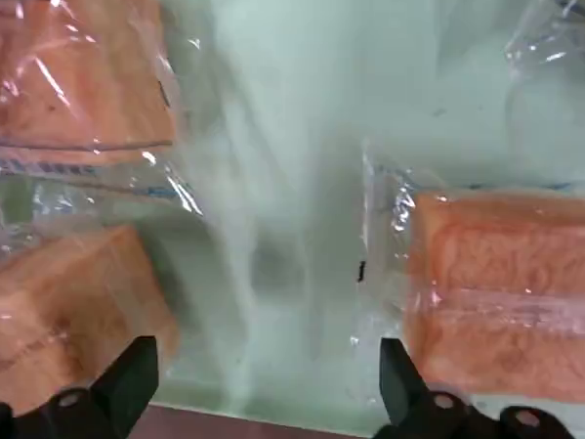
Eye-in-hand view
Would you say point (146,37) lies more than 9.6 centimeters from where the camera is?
yes
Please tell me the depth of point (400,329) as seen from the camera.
approx. 18.8 centimeters
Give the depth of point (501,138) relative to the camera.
approx. 15.4 centimeters
